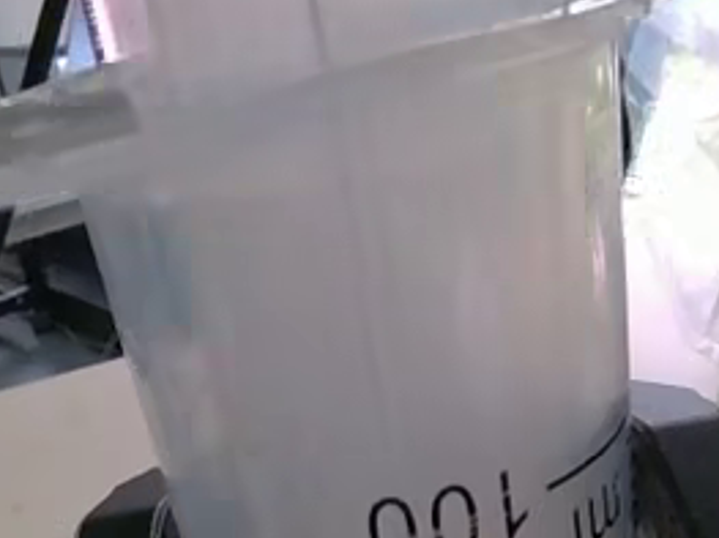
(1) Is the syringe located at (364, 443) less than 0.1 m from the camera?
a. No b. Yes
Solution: b
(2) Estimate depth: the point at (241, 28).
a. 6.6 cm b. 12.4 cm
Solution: a
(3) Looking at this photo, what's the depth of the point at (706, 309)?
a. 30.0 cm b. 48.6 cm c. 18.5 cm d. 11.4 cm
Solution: b
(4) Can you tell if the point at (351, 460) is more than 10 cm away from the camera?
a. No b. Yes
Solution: a
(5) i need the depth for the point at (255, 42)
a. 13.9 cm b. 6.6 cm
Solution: b
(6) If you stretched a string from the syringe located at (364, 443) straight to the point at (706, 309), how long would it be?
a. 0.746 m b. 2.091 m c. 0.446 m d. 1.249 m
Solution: c
